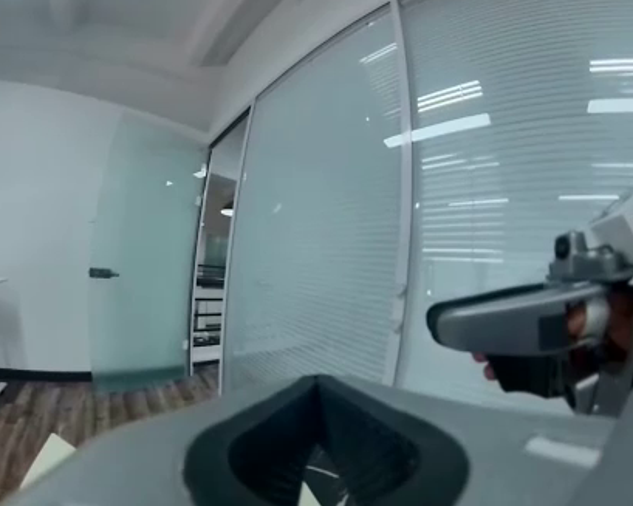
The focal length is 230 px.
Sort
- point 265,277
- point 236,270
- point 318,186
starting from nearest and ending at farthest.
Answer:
1. point 318,186
2. point 265,277
3. point 236,270

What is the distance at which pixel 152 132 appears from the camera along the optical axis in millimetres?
1657

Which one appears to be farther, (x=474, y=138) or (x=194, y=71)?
(x=194, y=71)

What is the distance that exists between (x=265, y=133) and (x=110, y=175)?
52.79 inches

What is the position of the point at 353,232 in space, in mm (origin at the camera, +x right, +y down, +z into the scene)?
(122, -66, 764)

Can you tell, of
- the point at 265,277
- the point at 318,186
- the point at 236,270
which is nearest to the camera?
the point at 318,186

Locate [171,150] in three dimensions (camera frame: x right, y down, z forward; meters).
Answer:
(-1.292, -0.930, 1.799)

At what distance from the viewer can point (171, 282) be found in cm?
185.1

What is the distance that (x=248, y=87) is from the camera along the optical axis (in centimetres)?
155.3

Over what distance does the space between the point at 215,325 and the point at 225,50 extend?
306.1 cm

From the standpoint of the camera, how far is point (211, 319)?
2414 mm

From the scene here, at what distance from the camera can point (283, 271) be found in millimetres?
995

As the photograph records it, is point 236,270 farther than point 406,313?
Yes

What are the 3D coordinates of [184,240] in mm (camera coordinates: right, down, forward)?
(-1195, -120, 1953)

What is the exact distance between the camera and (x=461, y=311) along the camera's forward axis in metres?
0.12

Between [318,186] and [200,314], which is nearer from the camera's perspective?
[318,186]

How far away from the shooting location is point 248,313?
3.844 ft

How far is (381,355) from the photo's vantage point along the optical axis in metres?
0.64

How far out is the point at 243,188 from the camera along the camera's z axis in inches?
54.03

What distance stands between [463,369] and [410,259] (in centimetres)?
31.5

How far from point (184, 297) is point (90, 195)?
118.5 cm

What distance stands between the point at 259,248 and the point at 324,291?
0.49 meters

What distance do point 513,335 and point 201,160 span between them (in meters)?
2.47
